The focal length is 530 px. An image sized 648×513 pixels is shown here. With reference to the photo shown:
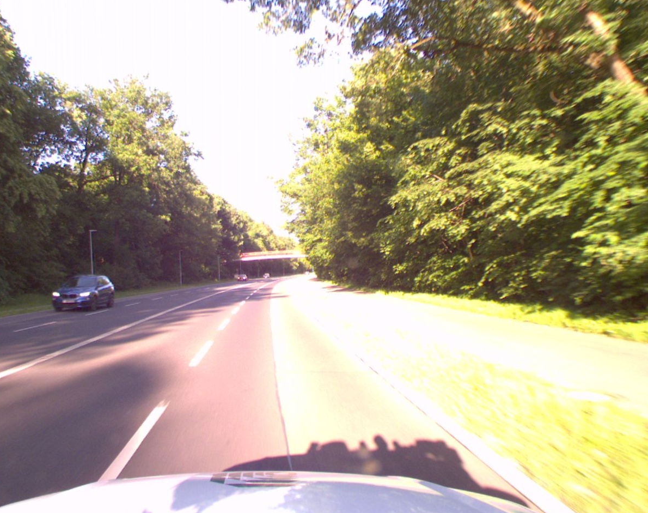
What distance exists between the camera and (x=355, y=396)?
6.59 metres

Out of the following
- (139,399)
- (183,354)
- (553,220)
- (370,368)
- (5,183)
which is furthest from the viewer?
(5,183)

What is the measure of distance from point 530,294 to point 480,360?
11.6 m

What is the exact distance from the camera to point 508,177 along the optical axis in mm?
14429

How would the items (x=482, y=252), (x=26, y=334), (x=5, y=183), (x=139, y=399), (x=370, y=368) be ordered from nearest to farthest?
(x=139, y=399) < (x=370, y=368) < (x=26, y=334) < (x=482, y=252) < (x=5, y=183)

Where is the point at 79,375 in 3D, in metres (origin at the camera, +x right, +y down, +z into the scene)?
(-3.80, 1.81, 7.61)

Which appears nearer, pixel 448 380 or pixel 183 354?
pixel 448 380

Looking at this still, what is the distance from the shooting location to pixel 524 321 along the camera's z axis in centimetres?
1468

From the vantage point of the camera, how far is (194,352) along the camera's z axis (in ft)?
32.8

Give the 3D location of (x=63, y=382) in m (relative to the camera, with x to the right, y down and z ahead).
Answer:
(-3.83, 1.81, 7.16)

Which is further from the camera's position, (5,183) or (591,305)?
(5,183)

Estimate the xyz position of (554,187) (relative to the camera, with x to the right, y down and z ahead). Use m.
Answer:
(5.46, -1.63, 13.98)

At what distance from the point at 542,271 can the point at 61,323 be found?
14.8m

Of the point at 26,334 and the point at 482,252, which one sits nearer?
the point at 26,334

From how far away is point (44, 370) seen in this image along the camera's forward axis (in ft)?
26.3

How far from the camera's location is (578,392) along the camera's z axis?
6707mm

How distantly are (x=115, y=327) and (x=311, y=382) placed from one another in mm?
9592

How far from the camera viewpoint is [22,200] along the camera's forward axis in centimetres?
2943

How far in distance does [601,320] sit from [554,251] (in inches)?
143

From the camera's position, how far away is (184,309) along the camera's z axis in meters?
22.6

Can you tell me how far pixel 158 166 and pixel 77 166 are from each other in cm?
865

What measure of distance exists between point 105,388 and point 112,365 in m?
1.90

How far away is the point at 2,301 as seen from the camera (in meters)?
27.6
